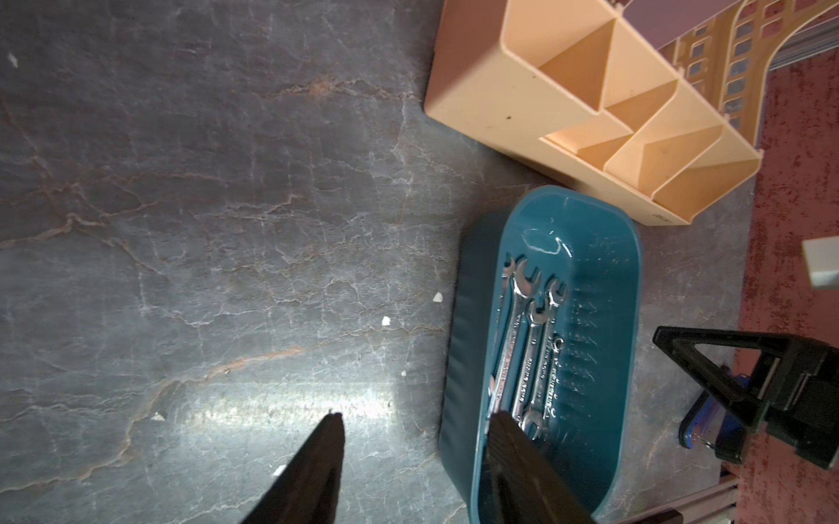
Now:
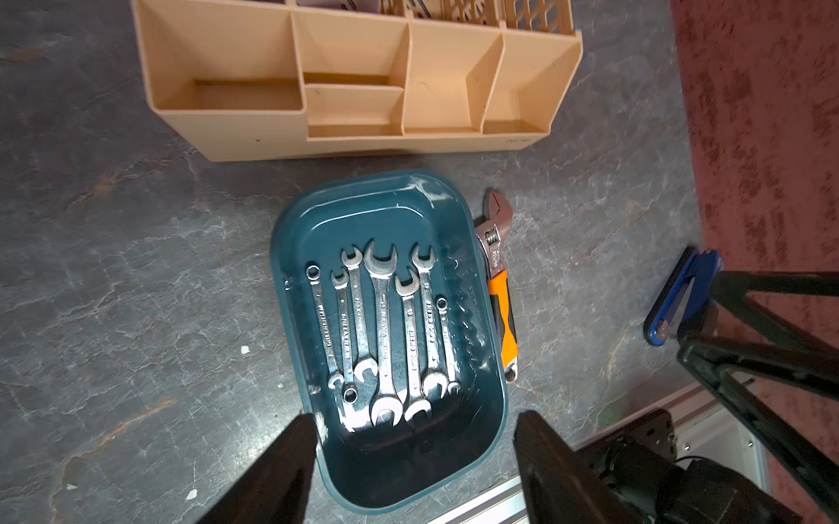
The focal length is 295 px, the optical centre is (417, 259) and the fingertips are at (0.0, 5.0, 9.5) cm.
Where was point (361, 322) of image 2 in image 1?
[496, 334]
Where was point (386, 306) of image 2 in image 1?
[517, 327]
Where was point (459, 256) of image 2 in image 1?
[594, 304]
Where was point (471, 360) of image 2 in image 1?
[572, 409]
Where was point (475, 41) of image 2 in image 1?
[696, 119]
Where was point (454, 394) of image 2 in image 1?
[542, 439]
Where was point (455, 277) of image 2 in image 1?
[580, 322]
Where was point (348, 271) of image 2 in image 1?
[502, 278]
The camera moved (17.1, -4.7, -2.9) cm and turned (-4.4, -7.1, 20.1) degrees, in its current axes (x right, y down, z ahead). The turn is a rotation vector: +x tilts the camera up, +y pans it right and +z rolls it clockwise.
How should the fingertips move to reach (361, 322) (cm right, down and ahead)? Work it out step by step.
Match in image 1: (496, 334)
Lens distortion: small
With the camera's turn undone = (496, 334) rotated by (4.4, 7.1, -20.1) degrees = (553, 275)
Shift in x = 553 - 361 = 192 px
Pixels from centre = 553 - 417 = 136 px
Depth = (focal length * move right - pixels from centre * move ahead) / shift = (295 * 17.1 - 136 * (-2.9)) / 192 = (5044.5 - (-394.4)) / 192 = 5438.9 / 192 = 28.3 cm
Right of the camera: about -5.4 cm
Down from the camera: about 5.7 cm
Offset = (right, down, depth) - fingertips = (-5.4, 5.7, 28.3) - (0.0, 5.0, 9.5) = (-5.4, 0.7, 18.8) cm
If I closed now, would that point be between the fingertips? no
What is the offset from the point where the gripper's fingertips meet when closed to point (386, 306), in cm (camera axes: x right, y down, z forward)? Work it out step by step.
Match in image 1: (517, 327)
Lens distortion: small
With the camera's turn undone = (517, 327) rotated by (4.4, 7.1, -20.1) degrees = (572, 261)
Shift in x = 572 - 386 = 186 px
Pixels from centre = 572 - 417 = 155 px
Depth = (focal length * move right - pixels from centre * move ahead) / shift = (295 * 17.1 - 155 * (-2.9)) / 186 = (5044.5 - (-449.5)) / 186 = 5494 / 186 = 29.5 cm
Right of the camera: about -3.1 cm
Down from the camera: about 4.4 cm
Offset = (right, down, depth) - fingertips = (-3.1, 4.4, 29.5) - (0.0, 5.0, 9.5) = (-3.1, -0.6, 20.0) cm
If I closed now, would that point be between the fingertips? no
